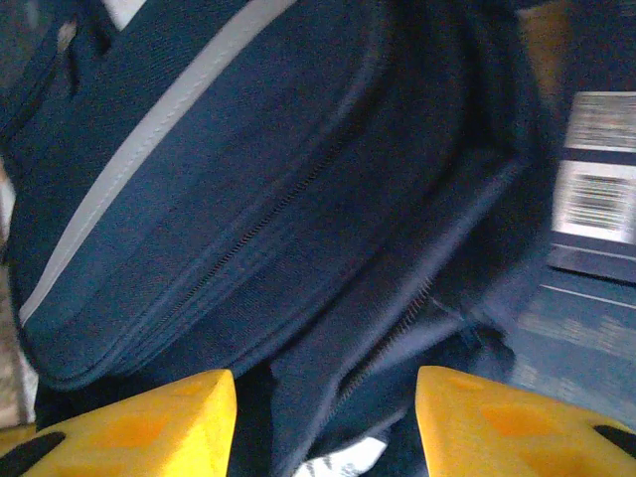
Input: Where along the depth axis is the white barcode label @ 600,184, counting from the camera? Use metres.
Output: 0.172 m
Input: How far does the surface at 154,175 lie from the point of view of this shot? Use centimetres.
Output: 15.9 cm
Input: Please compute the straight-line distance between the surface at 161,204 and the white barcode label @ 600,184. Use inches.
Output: 7.6 in
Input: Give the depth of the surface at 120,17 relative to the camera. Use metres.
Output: 0.231 m
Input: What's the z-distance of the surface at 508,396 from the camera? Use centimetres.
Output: 7.3 cm
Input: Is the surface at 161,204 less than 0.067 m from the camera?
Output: no
